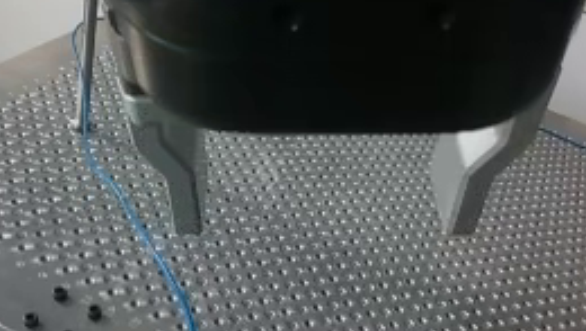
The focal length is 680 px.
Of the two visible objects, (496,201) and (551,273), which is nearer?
(551,273)

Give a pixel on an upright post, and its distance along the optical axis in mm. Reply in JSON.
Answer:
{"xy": [89, 41], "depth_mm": 619}

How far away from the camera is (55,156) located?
0.62 meters

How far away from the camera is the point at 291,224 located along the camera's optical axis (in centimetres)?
62.5

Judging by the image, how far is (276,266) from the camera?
574 mm

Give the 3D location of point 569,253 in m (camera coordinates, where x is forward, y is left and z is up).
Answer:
(0.698, -0.278, -0.089)

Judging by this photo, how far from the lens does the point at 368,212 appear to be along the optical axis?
67.0cm

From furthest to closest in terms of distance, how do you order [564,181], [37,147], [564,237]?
[564,181], [564,237], [37,147]

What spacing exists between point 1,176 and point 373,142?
398mm

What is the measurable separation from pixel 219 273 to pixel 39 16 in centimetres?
148.8

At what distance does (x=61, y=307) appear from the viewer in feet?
1.58

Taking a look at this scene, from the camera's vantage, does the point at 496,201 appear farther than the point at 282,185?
Yes

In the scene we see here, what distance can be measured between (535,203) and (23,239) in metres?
0.53

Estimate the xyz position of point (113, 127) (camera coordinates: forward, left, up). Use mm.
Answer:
(685, 180, 38)

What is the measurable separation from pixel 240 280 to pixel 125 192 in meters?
0.14

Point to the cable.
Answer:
(156, 257)

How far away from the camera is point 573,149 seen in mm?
895

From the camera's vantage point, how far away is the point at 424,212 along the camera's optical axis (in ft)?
2.28

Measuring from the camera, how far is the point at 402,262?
24.36 inches
